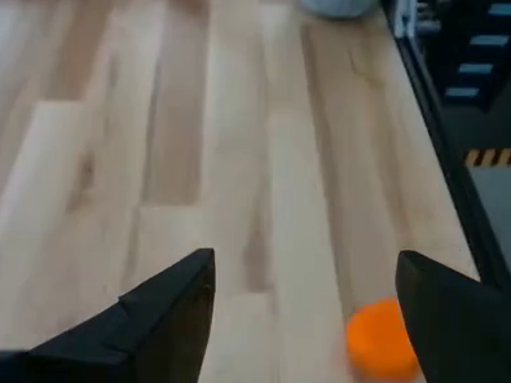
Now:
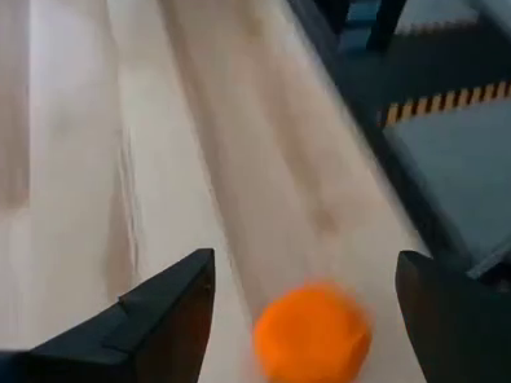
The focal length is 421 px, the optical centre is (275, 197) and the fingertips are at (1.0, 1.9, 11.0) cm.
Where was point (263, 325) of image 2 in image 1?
[355, 326]
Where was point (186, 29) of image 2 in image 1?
[322, 77]
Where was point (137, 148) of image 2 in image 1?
[276, 173]
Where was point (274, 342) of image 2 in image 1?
[361, 339]
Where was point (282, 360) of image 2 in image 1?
[366, 354]
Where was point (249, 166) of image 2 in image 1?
[357, 199]
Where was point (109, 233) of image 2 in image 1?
[251, 233]
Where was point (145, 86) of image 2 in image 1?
[287, 123]
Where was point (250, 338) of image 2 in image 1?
[342, 336]
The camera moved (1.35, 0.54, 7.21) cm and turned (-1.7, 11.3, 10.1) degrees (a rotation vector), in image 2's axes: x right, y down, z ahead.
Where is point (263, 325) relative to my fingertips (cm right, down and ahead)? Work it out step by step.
In image 1: (355, 326)
Lens distortion: small
Corrected for the turn = (355, 326) rotated by (1.7, -11.3, -10.1) degrees = (291, 301)
Shift in x = 291 - 263 = 28 px
Pixels from centre = 291 - 275 = 16 px
Depth = (focal length · move right - pixels from centre · move ahead) / shift = (421 · 1.35 - 16 · 7.21) / 28 = (568.35 - 115.36) / 28 = 452.99 / 28 = 16.2 cm
Right of the camera = (x - centre x) · depth / focal length = (263 - 275) · 16.2 / 421 = -0.5 cm
Down from the camera = (y - centre y) · depth / focal length = (325 - 197) · 16.2 / 421 = 4.9 cm
Offset = (right, down, depth) - fingertips = (-0.5, 4.9, 16.2) - (1.0, 1.9, 11.0) = (-1.5, 3.0, 5.2) cm
Between the fingers? no
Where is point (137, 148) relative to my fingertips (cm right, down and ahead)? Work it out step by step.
In image 1: (276, 173)
Lens distortion: small
Corrected for the turn = (276, 173) rotated by (1.7, -11.3, -10.1) degrees = (187, 167)
Shift in x = 187 - 137 = 50 px
Pixels from centre = 187 - 275 = -88 px
Depth = (focal length · move right - pixels from centre · move ahead) / shift = (421 · 1.35 - (-88) · 7.21) / 50 = (568.35 - (-634.48)) / 50 = 1202.83 / 50 = 24.1 cm
Right of the camera = (x - centre x) · depth / focal length = (137 - 275) · 24.1 / 421 = -7.9 cm
Down from the camera = (y - centre y) · depth / focal length = (148 - 197) · 24.1 / 421 = -2.8 cm
Offset = (right, down, depth) - fingertips = (-7.9, -2.8, 24.1) - (1.0, 1.9, 11.0) = (-8.9, -4.7, 13.1) cm
Between the fingers? no
